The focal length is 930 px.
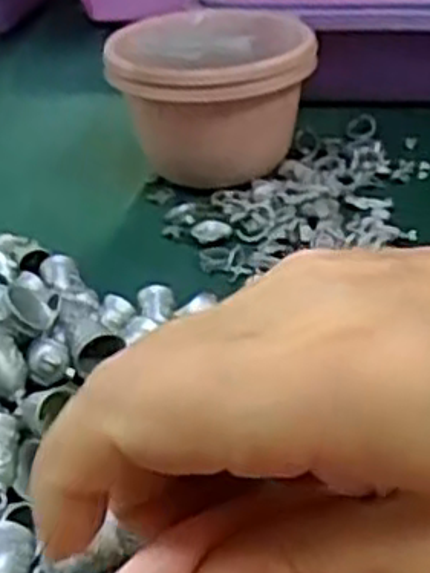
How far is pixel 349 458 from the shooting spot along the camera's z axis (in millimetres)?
155

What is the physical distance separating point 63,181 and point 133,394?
1.978ft

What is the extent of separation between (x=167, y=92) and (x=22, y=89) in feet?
1.02

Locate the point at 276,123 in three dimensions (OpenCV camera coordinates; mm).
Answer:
(46, -120, 707)

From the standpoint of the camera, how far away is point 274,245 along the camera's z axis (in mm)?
628

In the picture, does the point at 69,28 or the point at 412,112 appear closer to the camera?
the point at 412,112

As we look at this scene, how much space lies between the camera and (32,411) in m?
0.39

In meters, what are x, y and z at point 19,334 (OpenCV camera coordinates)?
(-0.088, 0.022, 0.422)

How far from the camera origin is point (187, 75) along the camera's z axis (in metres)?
0.64

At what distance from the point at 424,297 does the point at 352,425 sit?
0.100 ft

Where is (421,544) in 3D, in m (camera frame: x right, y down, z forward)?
(0.038, 0.048, 0.167)

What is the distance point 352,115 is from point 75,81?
0.28 meters

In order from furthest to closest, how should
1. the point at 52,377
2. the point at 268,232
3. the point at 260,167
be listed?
the point at 260,167
the point at 268,232
the point at 52,377

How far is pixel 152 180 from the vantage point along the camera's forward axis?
28.88 inches

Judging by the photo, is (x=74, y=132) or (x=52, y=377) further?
(x=74, y=132)

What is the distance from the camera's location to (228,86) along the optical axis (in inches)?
25.13

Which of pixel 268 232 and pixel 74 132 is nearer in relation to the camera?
pixel 268 232

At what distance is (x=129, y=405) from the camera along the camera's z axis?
0.16 meters

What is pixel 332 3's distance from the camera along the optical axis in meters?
0.73

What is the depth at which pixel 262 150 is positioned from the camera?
2.386ft

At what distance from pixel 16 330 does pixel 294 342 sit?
0.28 meters

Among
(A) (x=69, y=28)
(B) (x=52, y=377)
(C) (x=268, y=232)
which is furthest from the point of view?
(A) (x=69, y=28)
